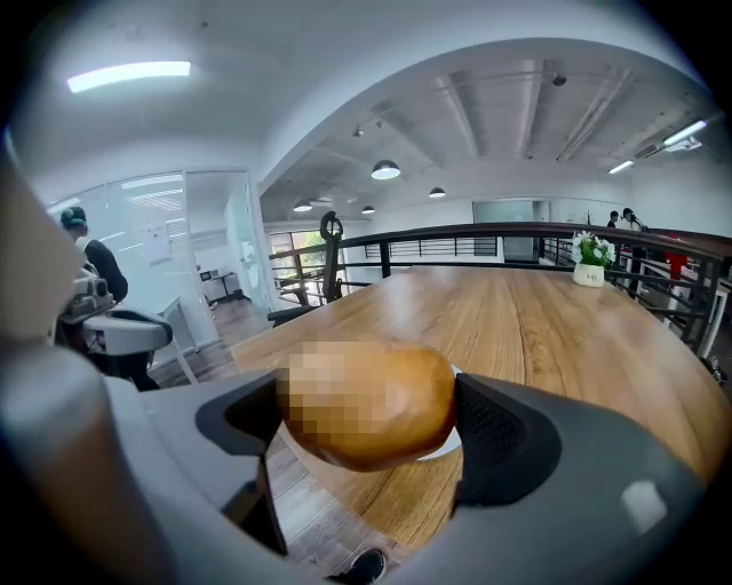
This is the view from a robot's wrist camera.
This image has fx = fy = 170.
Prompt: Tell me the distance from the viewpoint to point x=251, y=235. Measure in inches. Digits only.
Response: 93.1

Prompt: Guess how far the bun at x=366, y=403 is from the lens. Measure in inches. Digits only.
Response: 3.1

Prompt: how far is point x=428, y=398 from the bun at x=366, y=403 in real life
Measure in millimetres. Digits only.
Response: 35

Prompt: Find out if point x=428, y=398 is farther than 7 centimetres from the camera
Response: yep

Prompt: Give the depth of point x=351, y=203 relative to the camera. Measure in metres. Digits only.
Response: 6.152

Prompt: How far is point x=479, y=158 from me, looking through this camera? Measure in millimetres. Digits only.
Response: 4016

